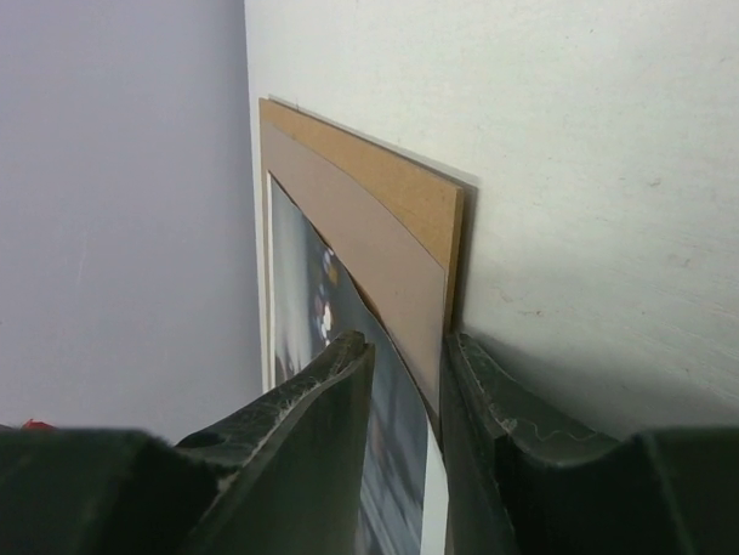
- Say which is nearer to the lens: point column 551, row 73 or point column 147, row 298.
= point column 551, row 73
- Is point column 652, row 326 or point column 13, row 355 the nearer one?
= point column 652, row 326
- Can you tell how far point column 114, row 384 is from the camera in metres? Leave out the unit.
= 0.558
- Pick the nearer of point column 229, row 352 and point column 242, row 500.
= point column 242, row 500
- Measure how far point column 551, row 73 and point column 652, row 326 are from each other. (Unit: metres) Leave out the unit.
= 0.053
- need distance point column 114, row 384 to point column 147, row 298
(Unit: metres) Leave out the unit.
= 0.097
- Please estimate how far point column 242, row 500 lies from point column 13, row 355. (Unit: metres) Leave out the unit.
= 0.570
